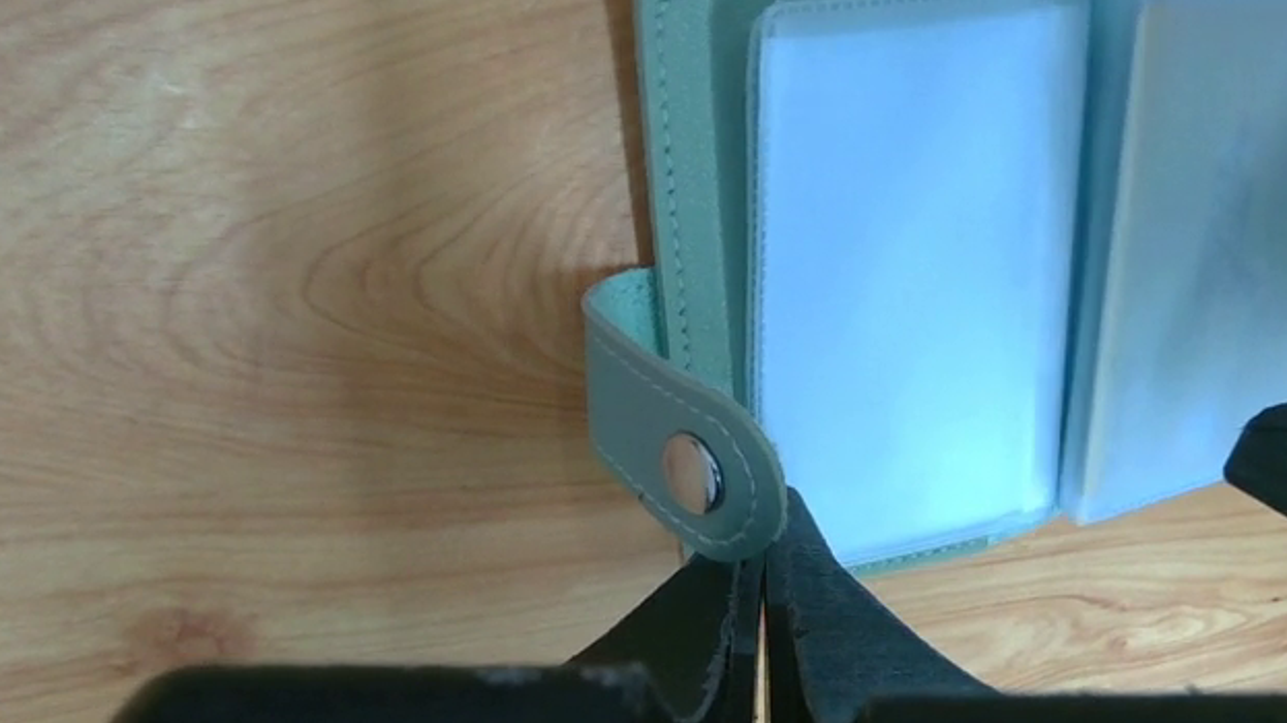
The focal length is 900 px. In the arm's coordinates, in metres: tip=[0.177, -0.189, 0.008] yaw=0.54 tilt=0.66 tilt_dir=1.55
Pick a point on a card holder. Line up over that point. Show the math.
Card holder: at (688, 162)
Spot straight below the gripper: (749, 489)
Gap right in the picture ≈ -0.012 m
Gap up in the picture ≈ 0.056 m
Picture right, in the arm's axes = (cos(yaw), sin(yaw)) = (cos(0.54), sin(0.54)) = (0.858, 0.514)
Picture up, in the arm's axes = (-sin(yaw), cos(yaw)) = (-0.514, 0.858)
Move = gap right × picture right + gap up × picture up = -0.012 × (0.858, 0.514) + 0.056 × (-0.514, 0.858) = (-0.039, 0.042) m
Target = tip + move = (0.177, -0.189) + (-0.039, 0.042) = (0.138, -0.147) m
Length of the move = √((-0.039)² + 0.042²) = 0.057 m
Lined up to begin with (within 0.02 m)? 0.057 ≥ 0.02, so no
